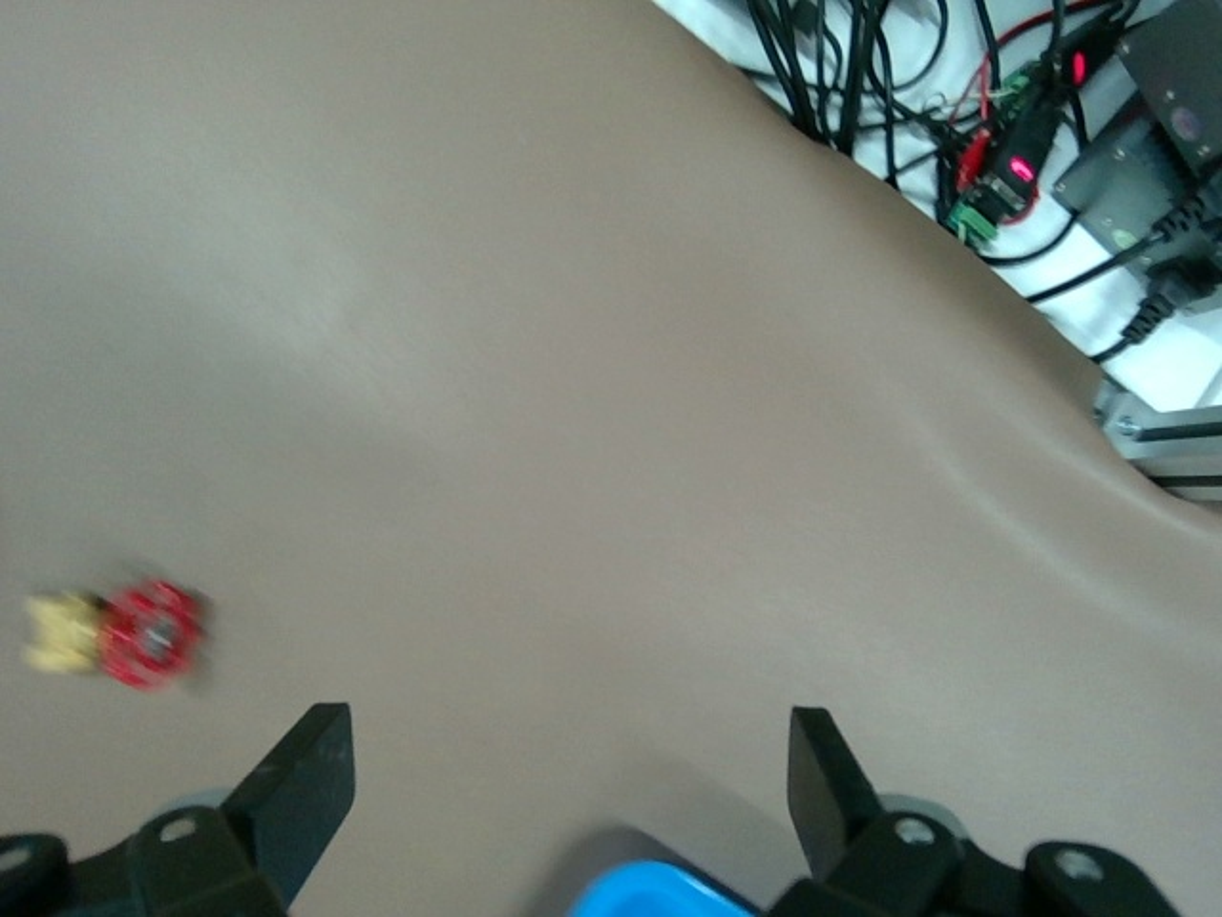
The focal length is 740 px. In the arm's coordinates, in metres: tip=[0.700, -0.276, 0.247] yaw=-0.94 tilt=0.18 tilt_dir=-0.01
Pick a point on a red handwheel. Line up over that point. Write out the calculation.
Red handwheel: pixel (149, 625)
Going straight down, the gripper lands at: (551, 607)
Error right in the image ~ -0.194 m
Error up in the image ~ 0.002 m
Image right, in the arm's axes = (cos(yaw), sin(yaw)) = (cos(-0.94), sin(-0.94)) = (0.590, -0.808)
Image up, in the arm's axes = (-sin(yaw), cos(yaw)) = (0.808, 0.590)
Move = error right * image right + error up * image up = -0.194 * (0.590, -0.808) + 0.002 * (0.808, 0.590) = (-0.113, 0.158) m
Goal = tip + move = (0.700, -0.276) + (-0.113, 0.158) = (0.587, -0.118) m
Length of the move = sqrt((-0.113)**2 + 0.158**2) = 0.194 m
Lined up before the move (within 0.02 m)? 0.194 >= 0.02, so no
